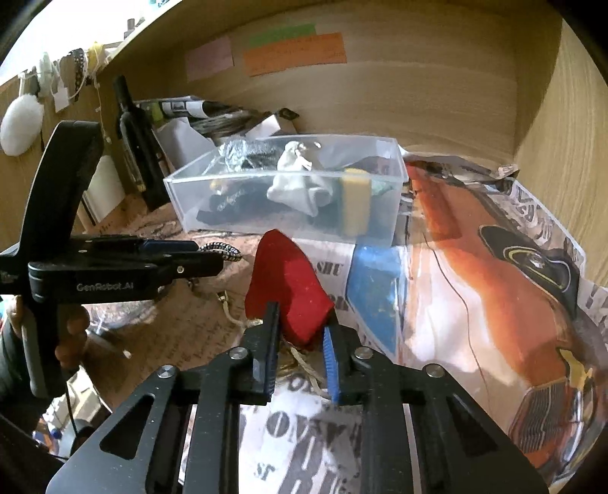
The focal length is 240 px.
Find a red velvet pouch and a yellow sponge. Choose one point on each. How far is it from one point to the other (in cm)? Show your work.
Red velvet pouch: at (289, 289), depth: about 12.1 cm
Yellow sponge: at (355, 205), depth: about 19.3 cm
Difference across the image: about 7.9 cm
Depth difference = 19.3 - 12.1 = 7.2 cm
Distance = sqrt(difference across the image^2 + depth difference^2) = sqrt(7.9^2 + 7.2^2) = 10.7 cm
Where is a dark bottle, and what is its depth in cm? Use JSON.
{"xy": [133, 152], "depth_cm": 31.8}
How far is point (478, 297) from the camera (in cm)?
12.8
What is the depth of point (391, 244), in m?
0.213
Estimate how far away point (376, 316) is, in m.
0.149
